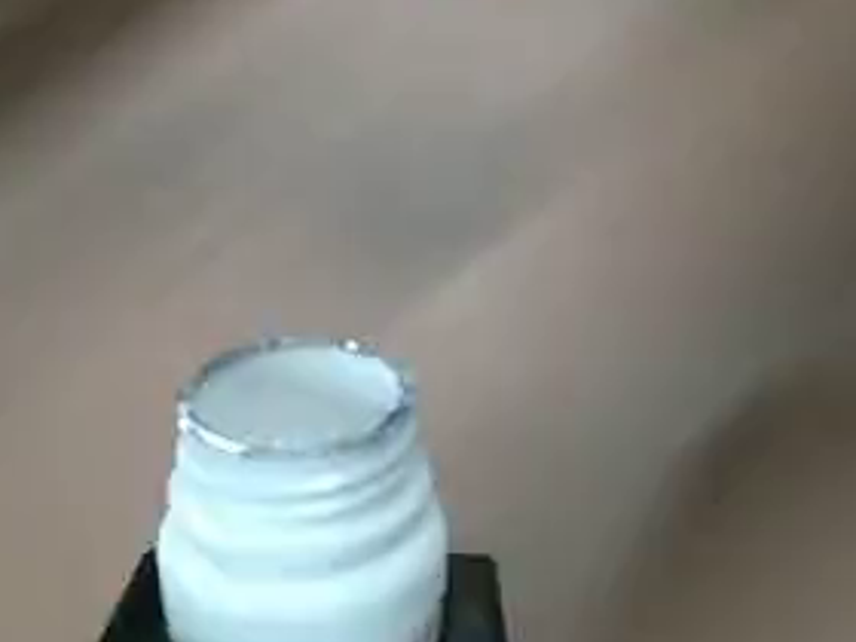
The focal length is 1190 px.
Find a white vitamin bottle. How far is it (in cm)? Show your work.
Location: (301, 548)
Opposite edges: (166, 612), (438, 612)
Size in the image = 438 - 166 = 272 px
Physical size ≈ 3.0 cm
Depth = focal length · physical size / size in the image = 1190 · 3.0 / 272 = 13.1 cm
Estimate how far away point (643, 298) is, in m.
0.469
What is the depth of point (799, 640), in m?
0.355
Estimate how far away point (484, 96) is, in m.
0.599
